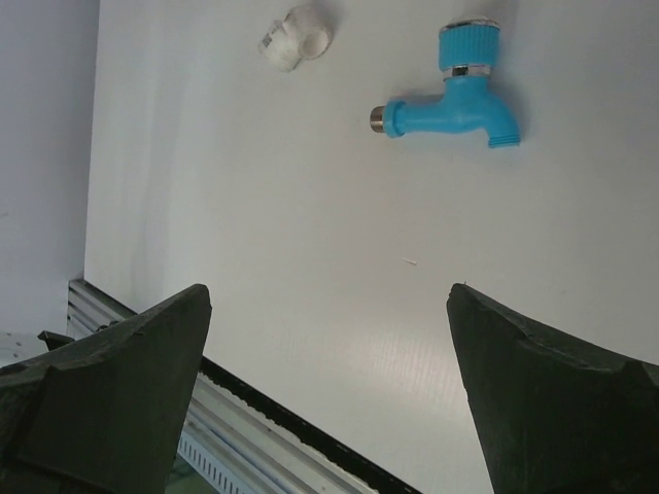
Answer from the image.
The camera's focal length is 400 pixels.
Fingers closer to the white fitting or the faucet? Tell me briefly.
I'd say the faucet.
